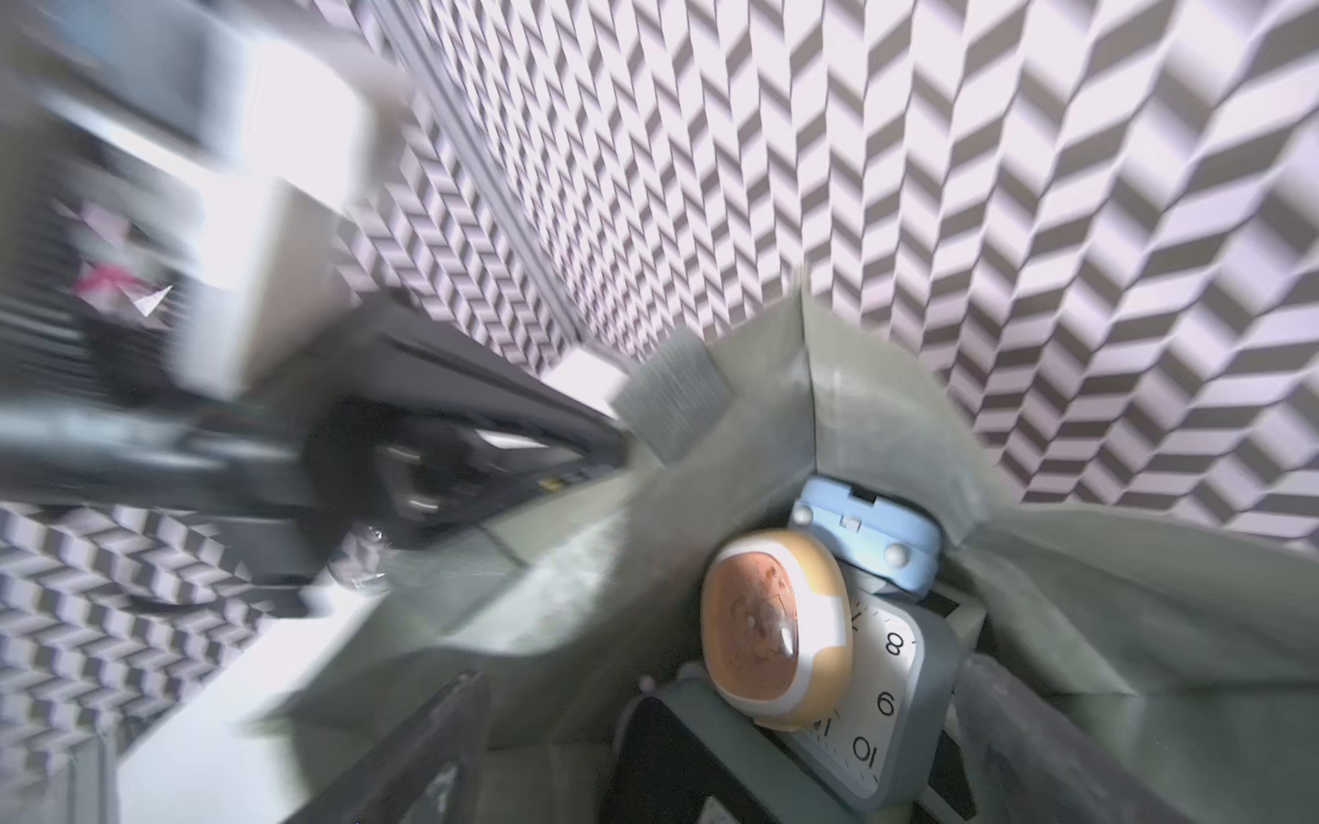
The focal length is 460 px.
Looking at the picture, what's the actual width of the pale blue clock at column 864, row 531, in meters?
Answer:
0.03 meters
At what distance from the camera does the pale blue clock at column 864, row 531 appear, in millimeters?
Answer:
196 millimeters
